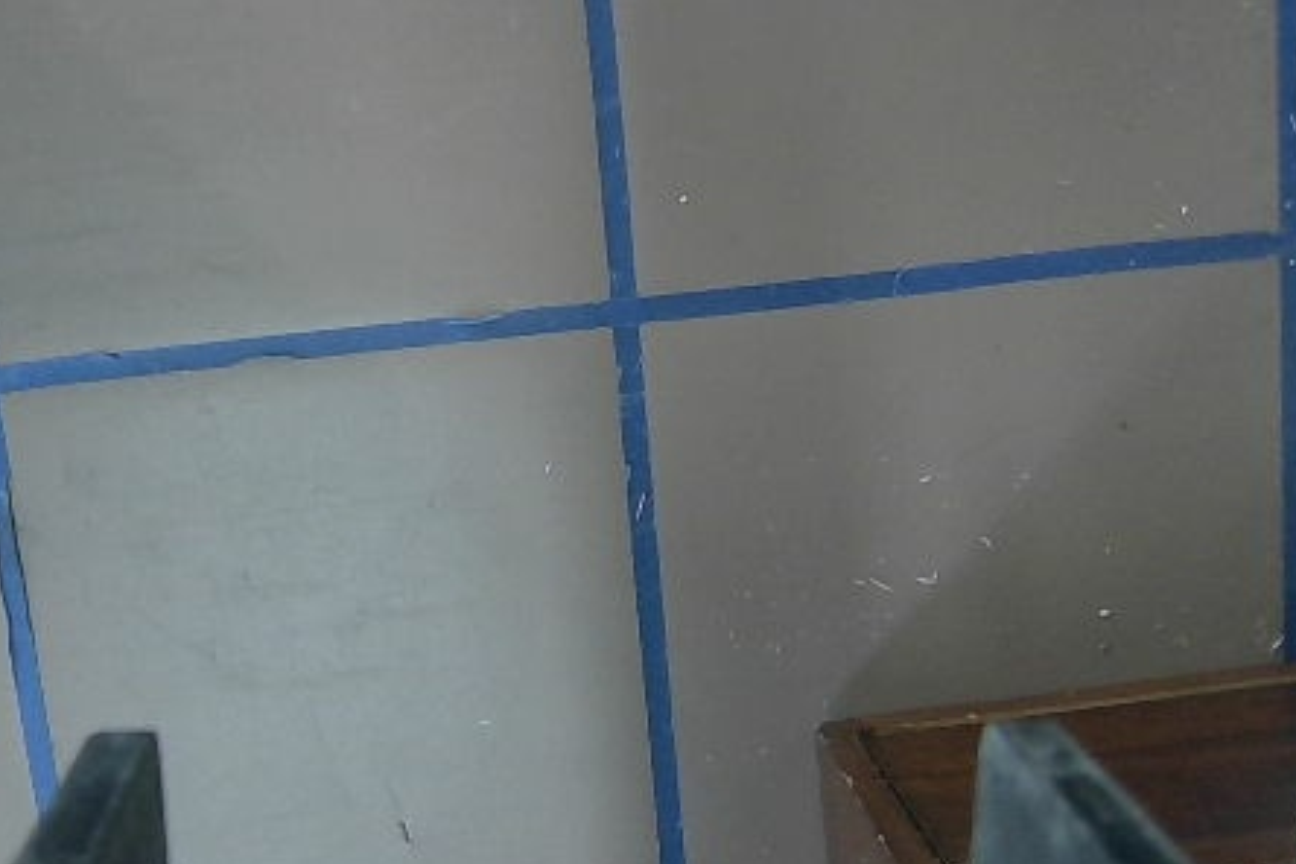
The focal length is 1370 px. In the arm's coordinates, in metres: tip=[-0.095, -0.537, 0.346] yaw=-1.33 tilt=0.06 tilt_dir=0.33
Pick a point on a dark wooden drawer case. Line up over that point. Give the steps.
Dark wooden drawer case: pixel (1224, 751)
Where the gripper would land: (531, 382)
Offset right in the image ≈ 0.223 m
Offset up in the image ≈ -0.119 m
Image right, in the arm's axes = (cos(yaw), sin(yaw)) = (cos(-1.33), sin(-1.33)) = (0.238, -0.971)
Image up, in the arm's axes = (-sin(yaw), cos(yaw)) = (0.971, 0.238)
Move = offset right · image right + offset up · image up = 0.223 · (0.238, -0.971) + (-0.119) · (0.971, 0.238) = (-0.062, -0.245) m
Goal = tip + move = (-0.095, -0.537) + (-0.062, -0.245) = (-0.157, -0.782) m
Length of the move = √((-0.062)² + (-0.245)²) = 0.253 m
Already lined up (within 0.02 m)? 0.253 ≥ 0.02, so no
